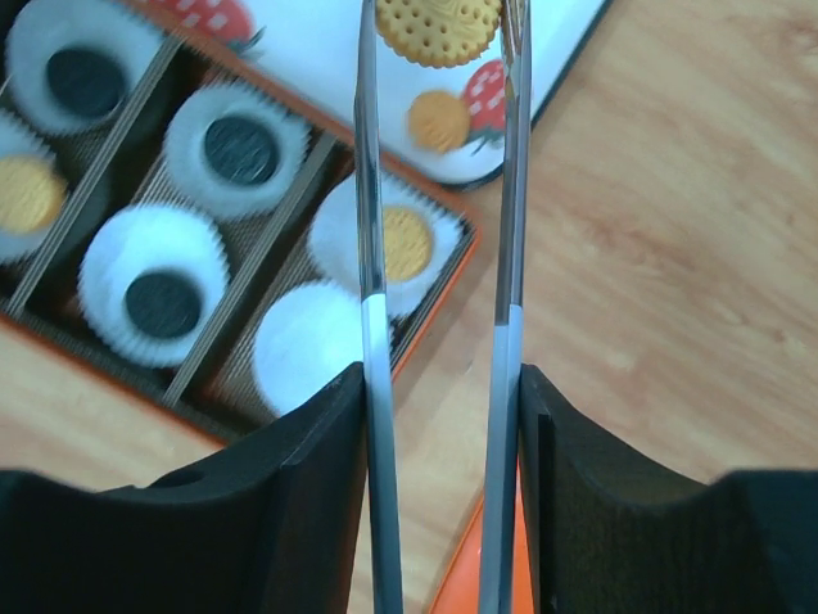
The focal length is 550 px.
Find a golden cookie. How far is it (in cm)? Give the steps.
Location: (21, 190)
Edge pixels: (21, 156), (21, 234)
Size in pixels = 234 - 156 = 78 px
Actual size ≈ 4.9 cm
Depth = focal length × actual size / size in pixels = 550 × 4.9 / 78 = 34.6 cm
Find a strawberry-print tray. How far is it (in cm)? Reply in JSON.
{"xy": [289, 35], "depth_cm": 35.7}
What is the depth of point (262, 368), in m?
0.36
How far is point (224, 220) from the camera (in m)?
0.35
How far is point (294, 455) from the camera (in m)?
0.09
